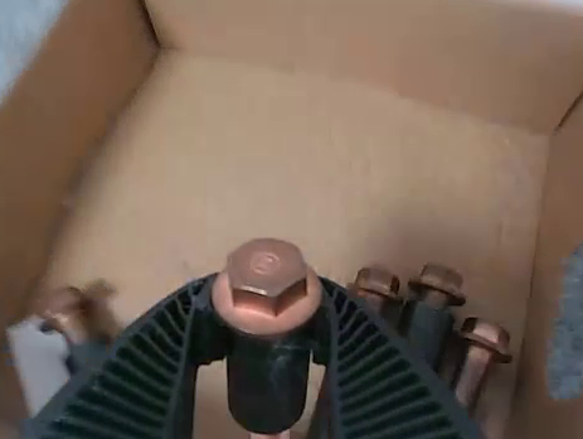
1. How far back from the lens is the spot at pixel <489, 279>?
22.5 centimeters.
2. How much farther off is the spot at pixel <237, 186> than the spot at pixel <385, 336>?
13.3 centimeters.
3. For this image, is the spot at pixel <72, 225> less than 39 centimeters away from the camera?
Yep.
4. Guess how far the spot at pixel <199, 264> is from the lens.
22.9 centimeters.
5. How far is the spot at pixel <385, 336> away from the spot at pixel <199, 264>?
13.3 centimeters.
6. Say the depth of the spot at pixel <242, 215>.
23.5 centimeters.
7. So how far away from us is the spot at pixel <87, 25> in this picture?
22.1 centimeters.
